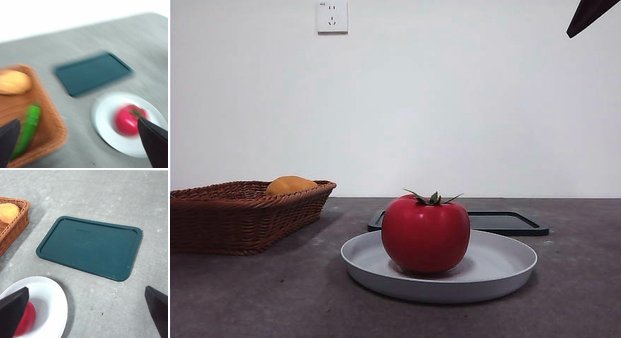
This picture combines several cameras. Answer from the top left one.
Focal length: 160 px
Tell me the distance from the viewpoint to the plate seen at (105, 115). Roughly is fine. -> 441mm.
Of the spot at (22, 160) and the blurry red blob seen at (127, 120), which one is farther from the camera? -> The blurry red blob seen at (127, 120).
Between the spot at (130, 6) and the spot at (14, 110), which is at greater depth? -> The spot at (130, 6).
Distance of the spot at (48, 91) from the lens? Roughly is fine. -> 498mm.
